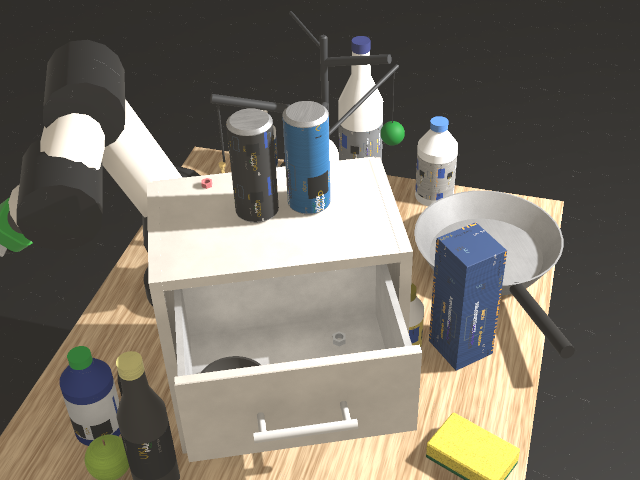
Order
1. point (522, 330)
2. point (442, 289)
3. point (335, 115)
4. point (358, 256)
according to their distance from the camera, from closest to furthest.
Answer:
point (358, 256), point (442, 289), point (522, 330), point (335, 115)

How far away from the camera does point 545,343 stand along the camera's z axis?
7.606ft

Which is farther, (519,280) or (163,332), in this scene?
(519,280)

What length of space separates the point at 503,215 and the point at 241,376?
2.534ft

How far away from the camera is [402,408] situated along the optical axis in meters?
1.029

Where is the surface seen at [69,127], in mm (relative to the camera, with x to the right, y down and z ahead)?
(-321, -144, 1181)

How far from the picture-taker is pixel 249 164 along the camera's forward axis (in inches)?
41.57

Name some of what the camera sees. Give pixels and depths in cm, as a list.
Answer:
- ball (392,133): 149.2 cm
- bottle (436,163): 157.3 cm

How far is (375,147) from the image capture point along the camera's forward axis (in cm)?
158.4

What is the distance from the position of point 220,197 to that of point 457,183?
69.41 inches

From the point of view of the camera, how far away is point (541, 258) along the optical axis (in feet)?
4.983

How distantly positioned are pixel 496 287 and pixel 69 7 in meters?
3.012

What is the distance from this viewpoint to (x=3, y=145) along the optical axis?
3.049m

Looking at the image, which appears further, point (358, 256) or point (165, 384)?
point (165, 384)

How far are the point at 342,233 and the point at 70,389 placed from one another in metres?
0.414

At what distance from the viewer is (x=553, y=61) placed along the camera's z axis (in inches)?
132.74

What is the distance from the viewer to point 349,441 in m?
1.254

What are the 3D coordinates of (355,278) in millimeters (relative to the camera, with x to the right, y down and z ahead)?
(45, 48, 1158)
